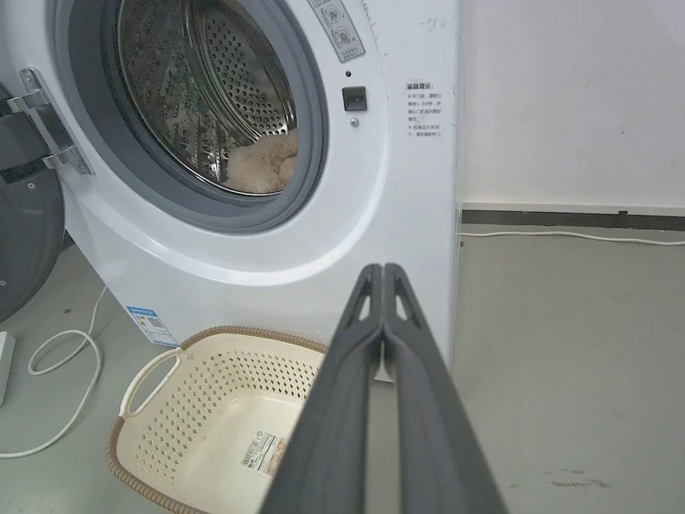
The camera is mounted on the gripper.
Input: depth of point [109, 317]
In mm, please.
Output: around 914 mm
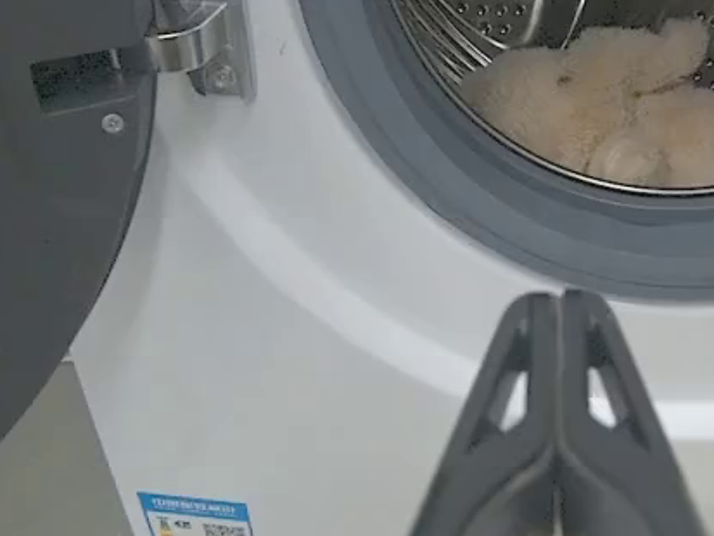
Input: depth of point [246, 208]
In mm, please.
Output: around 437 mm
